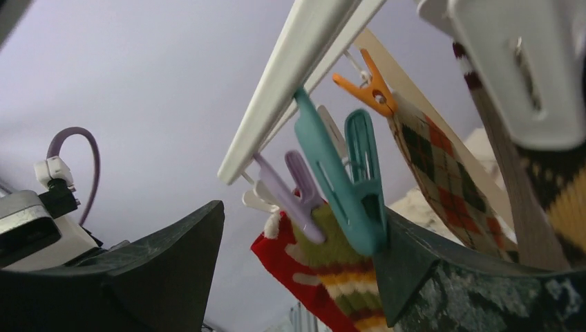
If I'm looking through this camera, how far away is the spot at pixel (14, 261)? About 19.1 cm from the camera.
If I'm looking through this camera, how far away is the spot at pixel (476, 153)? About 59.4 cm from the camera.
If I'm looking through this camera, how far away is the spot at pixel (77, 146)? About 68.8 cm from the camera.
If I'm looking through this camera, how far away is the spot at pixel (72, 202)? About 20.4 cm from the camera.
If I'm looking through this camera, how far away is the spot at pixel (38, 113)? About 66.6 cm from the camera.
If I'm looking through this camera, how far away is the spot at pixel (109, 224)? About 75.6 cm from the camera.
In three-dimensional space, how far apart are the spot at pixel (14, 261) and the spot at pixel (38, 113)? Roughly 64.8 cm.
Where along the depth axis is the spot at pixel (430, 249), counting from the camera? 8.3 cm from the camera.
